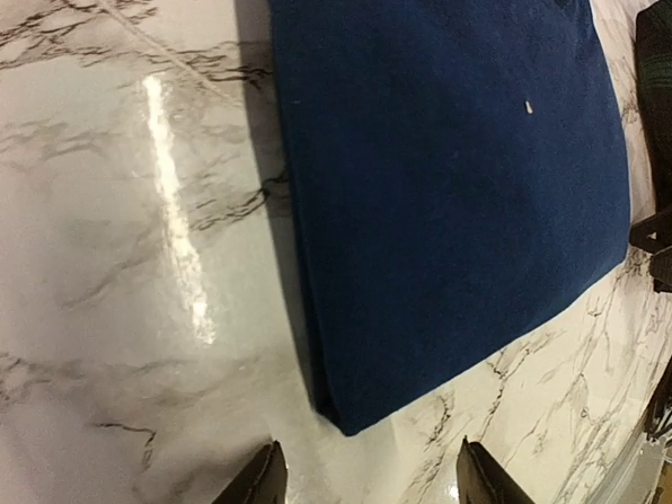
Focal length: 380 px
Input: Suppose a sheet of paper hides the photo's right half. Would most of the navy cloth at (452, 123) be hidden? Answer in JSON.
Output: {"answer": "yes"}
Input: Suppose someone pokes the navy cloth at (452, 123) so it slides right in the picture; does it go toward the centre or away from the centre of the frame? Answer in JSON.
Output: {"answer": "away from the centre"}
